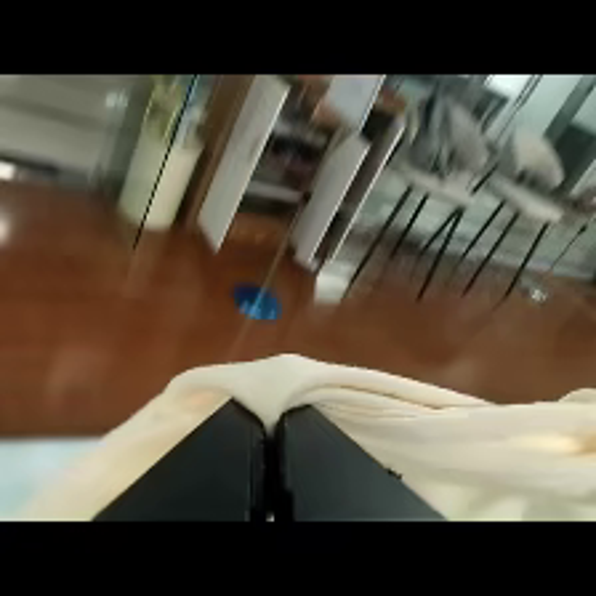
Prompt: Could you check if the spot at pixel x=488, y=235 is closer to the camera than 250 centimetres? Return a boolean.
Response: false

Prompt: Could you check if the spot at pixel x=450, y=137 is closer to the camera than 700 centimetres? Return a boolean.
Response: true

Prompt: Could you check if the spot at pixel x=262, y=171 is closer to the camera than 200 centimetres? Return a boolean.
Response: false

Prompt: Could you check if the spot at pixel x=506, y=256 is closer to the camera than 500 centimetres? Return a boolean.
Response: true

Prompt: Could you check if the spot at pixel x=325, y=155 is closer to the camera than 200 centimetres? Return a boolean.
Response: false

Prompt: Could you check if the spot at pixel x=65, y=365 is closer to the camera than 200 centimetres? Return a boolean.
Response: true

